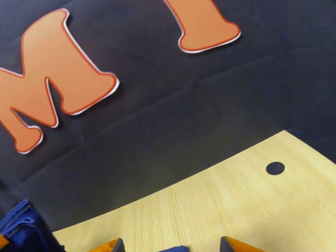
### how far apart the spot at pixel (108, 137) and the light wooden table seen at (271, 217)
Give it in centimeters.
~44.8 centimeters

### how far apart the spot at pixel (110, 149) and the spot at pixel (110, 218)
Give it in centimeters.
~31.7 centimeters

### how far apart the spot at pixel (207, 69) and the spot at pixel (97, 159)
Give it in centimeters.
~39.5 centimeters

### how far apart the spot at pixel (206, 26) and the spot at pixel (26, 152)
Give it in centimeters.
~60.3 centimeters

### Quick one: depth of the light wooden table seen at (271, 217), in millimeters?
Roughly 313 millimeters.

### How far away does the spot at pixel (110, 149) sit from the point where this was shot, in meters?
Looks like 0.483 meters.

